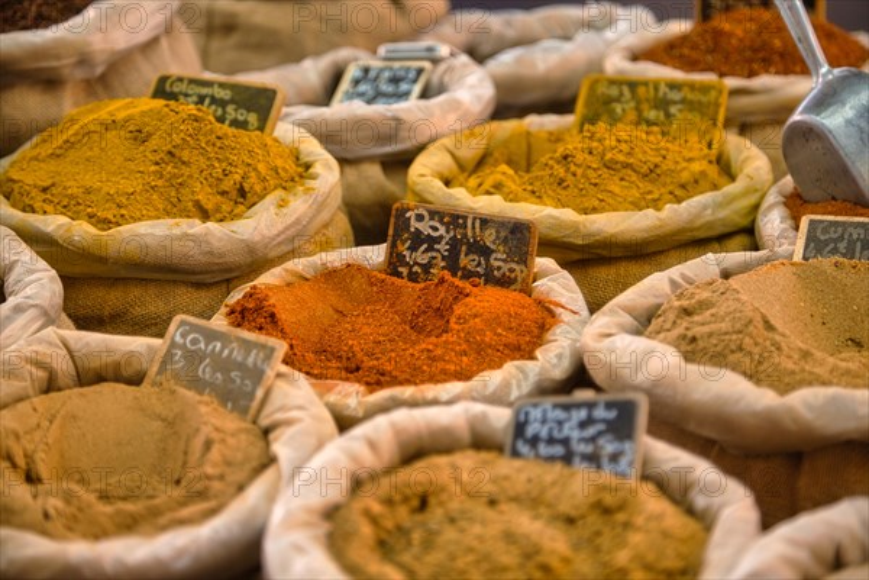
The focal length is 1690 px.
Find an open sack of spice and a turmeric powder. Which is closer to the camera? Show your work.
Open sack of spice: pixel (413, 332), depth ≈ 150.6 cm
Turmeric powder: pixel (598, 170), depth ≈ 173.7 cm
Depths: 150.6 < 173.7
Closer to the camera: open sack of spice
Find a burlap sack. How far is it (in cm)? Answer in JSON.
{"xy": [478, 387], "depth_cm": 138.1}
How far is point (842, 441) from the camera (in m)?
1.295
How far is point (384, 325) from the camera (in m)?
1.513
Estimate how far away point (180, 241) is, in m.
1.592
